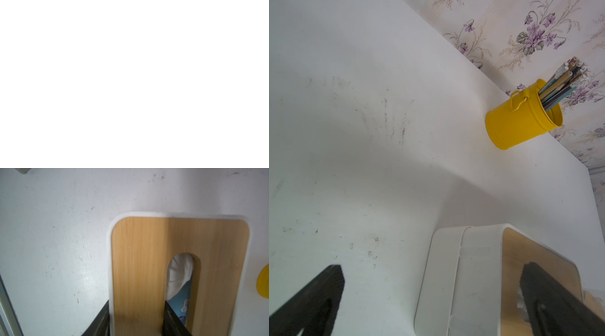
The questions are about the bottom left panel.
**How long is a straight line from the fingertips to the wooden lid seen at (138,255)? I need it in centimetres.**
5.3 centimetres

